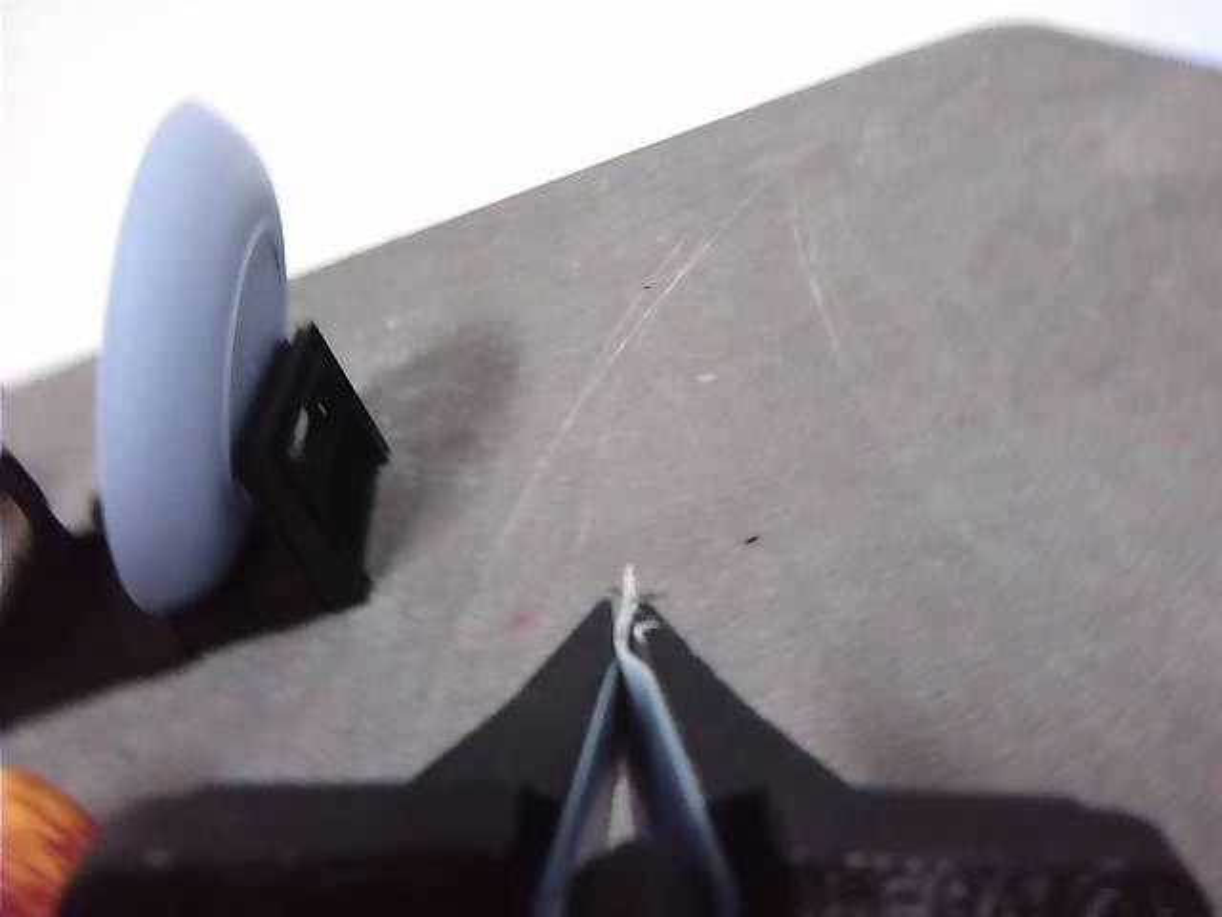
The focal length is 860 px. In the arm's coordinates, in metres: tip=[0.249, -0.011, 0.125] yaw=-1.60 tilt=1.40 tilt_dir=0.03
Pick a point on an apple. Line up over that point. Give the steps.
Apple: pixel (35, 833)
Going straight down, the gripper lands: below the picture
Error right in the picture ~ -0.190 m
Error up in the picture ~ 0.046 m
Picture right, in the arm's axes = (cos(yaw), sin(yaw)) = (cos(-1.60), sin(-1.60)) = (-0.029, -1.000)
Picture up, in the arm's axes = (-sin(yaw), cos(yaw)) = (1.000, -0.029)
Move = error right * picture right + error up * picture up = -0.190 * (-0.029, -1.000) + 0.046 * (1.000, -0.029) = (0.052, 0.189) m
Target = tip + move = (0.249, -0.011) + (0.052, 0.189) = (0.301, 0.178) m
Distance to move = sqrt(0.052**2 + 0.189**2) = 0.196 m
Already lined up (within 0.02 m)? 0.196 >= 0.02, so no
